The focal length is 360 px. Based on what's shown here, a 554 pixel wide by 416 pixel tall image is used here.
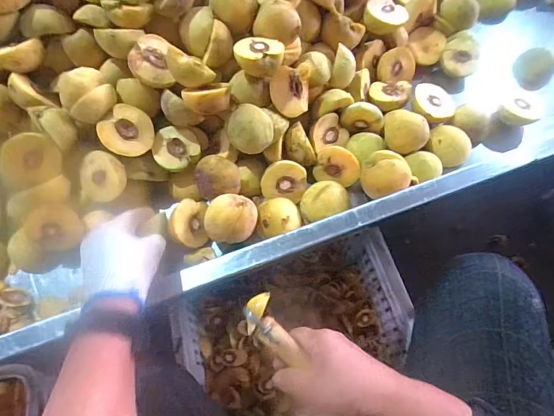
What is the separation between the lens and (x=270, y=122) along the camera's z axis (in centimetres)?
43.8

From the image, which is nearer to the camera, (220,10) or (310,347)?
(310,347)

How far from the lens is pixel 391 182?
439 mm

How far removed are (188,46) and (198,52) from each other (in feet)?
0.049

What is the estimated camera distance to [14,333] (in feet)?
1.201

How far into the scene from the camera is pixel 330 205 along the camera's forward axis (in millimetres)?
448

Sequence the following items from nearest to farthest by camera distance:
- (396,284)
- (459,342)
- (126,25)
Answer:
1. (459,342)
2. (126,25)
3. (396,284)

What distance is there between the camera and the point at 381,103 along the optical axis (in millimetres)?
518

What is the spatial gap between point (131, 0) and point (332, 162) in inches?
12.34

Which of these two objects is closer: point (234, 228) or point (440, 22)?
point (234, 228)

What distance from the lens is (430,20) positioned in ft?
1.900

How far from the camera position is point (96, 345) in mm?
281

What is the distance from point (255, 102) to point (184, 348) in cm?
36.8

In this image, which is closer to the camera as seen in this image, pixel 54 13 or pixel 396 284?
pixel 54 13

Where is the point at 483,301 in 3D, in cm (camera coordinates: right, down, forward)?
(22.6, 10.3, 39.5)

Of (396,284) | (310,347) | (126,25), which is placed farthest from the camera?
(396,284)

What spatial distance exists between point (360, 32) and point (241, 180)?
0.277 metres

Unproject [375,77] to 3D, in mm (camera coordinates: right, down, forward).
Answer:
(153, -203, 561)

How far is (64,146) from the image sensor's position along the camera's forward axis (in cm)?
43.2

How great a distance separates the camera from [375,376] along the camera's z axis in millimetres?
300

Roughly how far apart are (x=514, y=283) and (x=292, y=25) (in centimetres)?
39.7

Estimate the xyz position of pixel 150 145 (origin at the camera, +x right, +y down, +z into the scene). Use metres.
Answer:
(-0.156, -0.078, 0.448)

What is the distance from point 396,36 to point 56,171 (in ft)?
1.680
